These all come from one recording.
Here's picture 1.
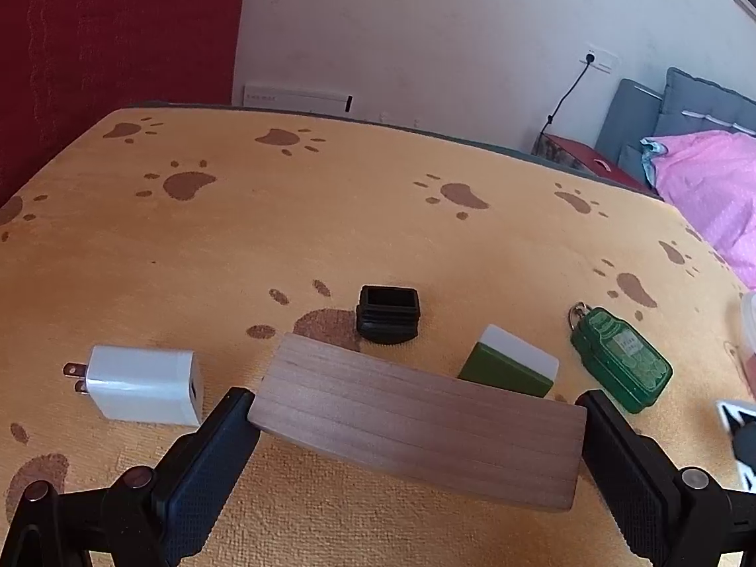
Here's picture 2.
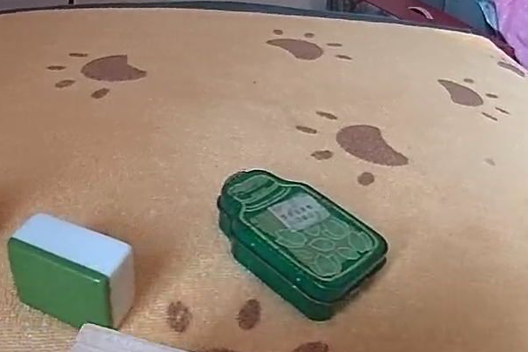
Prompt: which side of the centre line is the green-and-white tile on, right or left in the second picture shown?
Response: Left.

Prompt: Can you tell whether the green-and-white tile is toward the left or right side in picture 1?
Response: Right.

